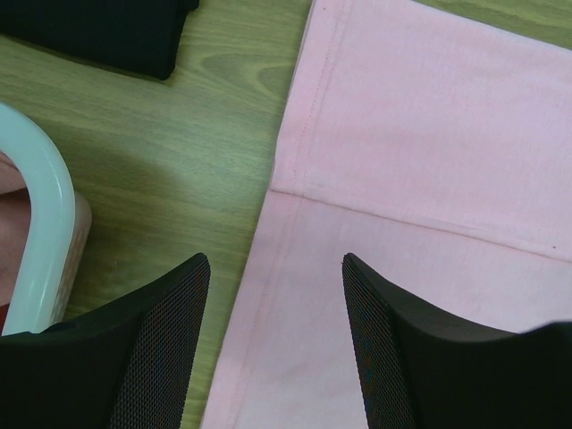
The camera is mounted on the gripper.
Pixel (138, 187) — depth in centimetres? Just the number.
21.9
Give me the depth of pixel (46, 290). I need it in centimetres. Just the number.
11.7
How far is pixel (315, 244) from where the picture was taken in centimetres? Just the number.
23.0
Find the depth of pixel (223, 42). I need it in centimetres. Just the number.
21.8
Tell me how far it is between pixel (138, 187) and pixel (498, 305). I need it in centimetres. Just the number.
25.5
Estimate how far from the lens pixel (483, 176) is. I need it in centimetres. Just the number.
23.5
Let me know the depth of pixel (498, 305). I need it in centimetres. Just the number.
24.3
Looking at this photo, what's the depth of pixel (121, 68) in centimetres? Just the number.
20.4
